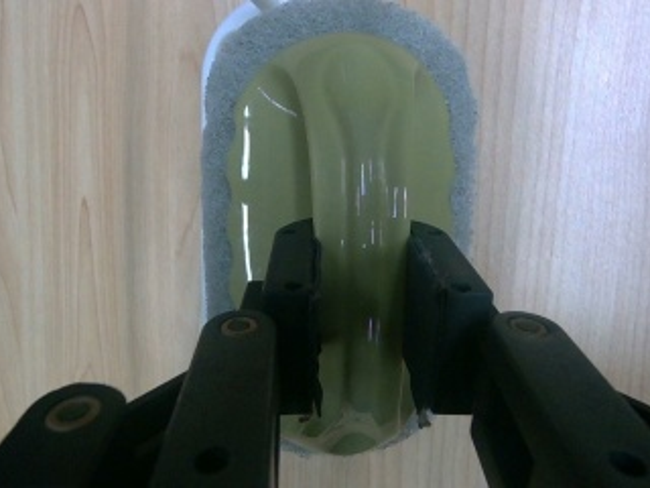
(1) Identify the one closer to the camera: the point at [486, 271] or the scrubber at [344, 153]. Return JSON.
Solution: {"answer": "scrubber at [344, 153]"}
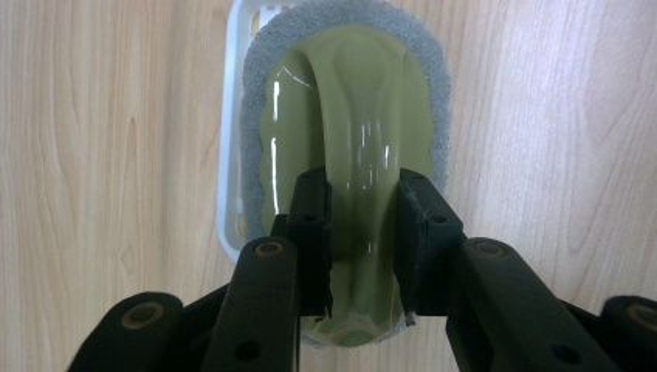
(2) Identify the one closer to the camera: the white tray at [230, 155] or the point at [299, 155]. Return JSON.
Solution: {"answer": "point at [299, 155]"}
